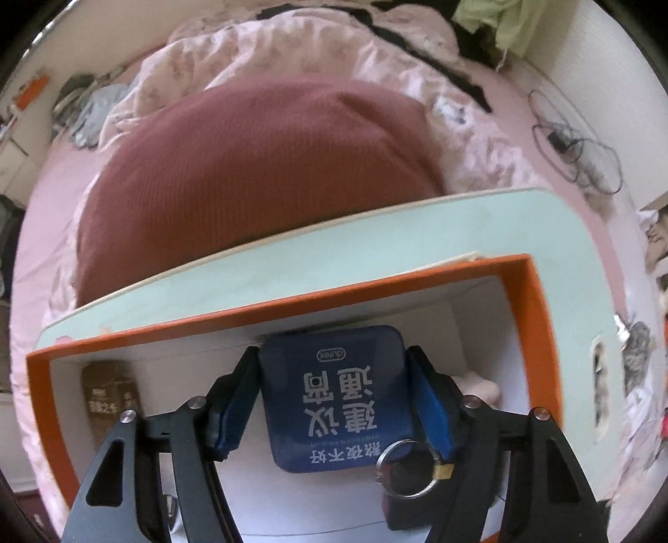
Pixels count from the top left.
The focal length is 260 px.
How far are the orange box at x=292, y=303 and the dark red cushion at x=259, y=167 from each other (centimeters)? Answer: 8.6 centimetres
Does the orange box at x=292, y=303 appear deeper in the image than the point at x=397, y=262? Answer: no
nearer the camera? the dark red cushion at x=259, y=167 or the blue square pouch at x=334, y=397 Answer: the blue square pouch
